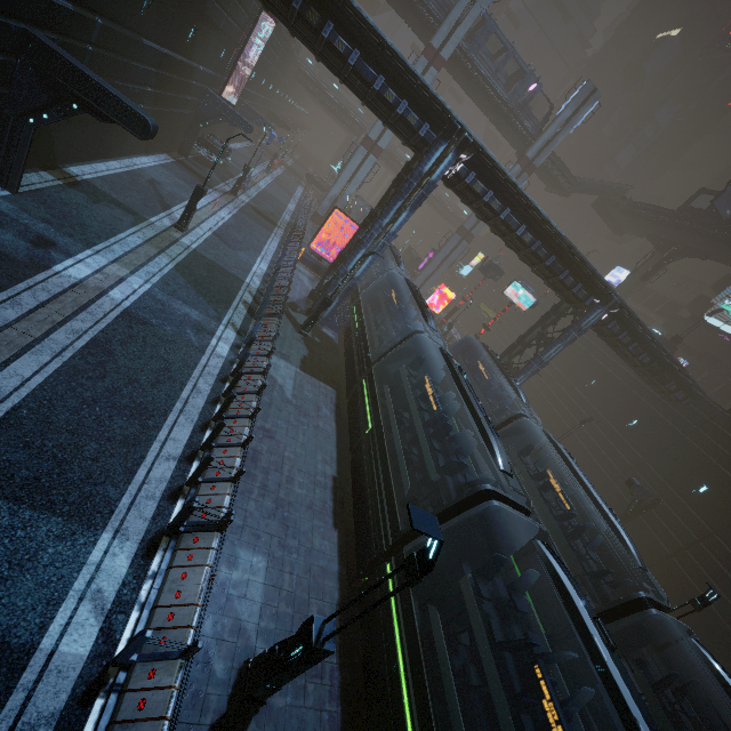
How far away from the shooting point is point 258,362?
1377cm

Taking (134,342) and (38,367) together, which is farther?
(134,342)

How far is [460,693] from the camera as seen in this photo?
8211 mm

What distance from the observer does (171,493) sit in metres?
8.73

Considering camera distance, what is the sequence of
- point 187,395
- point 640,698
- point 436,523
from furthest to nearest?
point 187,395, point 640,698, point 436,523

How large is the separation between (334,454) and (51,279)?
34.6ft

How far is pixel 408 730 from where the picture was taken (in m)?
6.89

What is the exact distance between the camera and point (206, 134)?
29172mm

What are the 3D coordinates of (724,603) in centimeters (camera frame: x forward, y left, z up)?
(2106, -2070, -1372)

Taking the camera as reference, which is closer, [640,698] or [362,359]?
[640,698]

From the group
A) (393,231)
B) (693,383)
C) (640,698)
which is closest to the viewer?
(640,698)

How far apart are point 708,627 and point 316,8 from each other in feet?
122

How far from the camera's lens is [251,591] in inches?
328

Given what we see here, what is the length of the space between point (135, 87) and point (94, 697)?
22470 millimetres

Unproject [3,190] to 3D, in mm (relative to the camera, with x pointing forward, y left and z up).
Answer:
(12406, 12271, 5951)

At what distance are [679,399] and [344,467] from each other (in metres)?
27.4

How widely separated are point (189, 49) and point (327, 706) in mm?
29174

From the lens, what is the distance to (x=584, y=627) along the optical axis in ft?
21.0

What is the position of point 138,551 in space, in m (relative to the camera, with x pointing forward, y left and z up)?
(7.45, 4.62, -3.78)

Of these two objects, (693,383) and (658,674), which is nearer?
(658,674)

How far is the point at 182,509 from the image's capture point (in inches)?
305

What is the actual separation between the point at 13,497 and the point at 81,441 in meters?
1.65

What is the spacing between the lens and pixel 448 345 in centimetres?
3797
